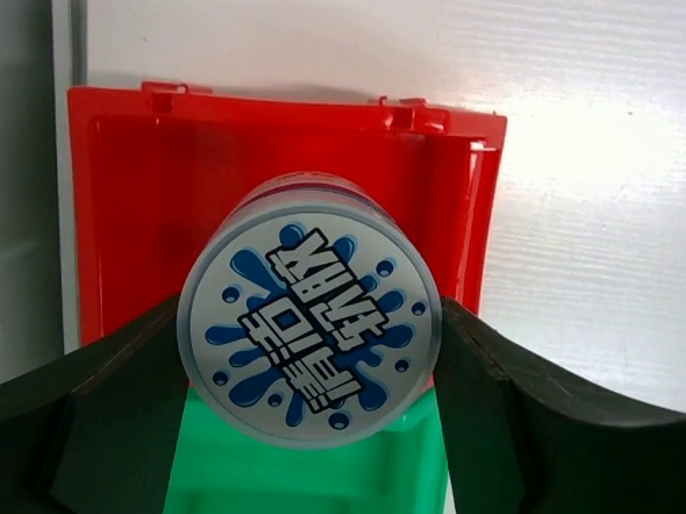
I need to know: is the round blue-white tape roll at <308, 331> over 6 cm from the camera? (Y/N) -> Y
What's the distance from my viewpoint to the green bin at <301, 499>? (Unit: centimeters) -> 32.6
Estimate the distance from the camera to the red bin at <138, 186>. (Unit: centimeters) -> 23.8
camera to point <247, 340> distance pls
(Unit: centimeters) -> 12.6
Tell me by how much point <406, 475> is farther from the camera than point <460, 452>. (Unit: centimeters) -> 18.9
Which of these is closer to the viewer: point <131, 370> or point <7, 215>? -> point <131, 370>
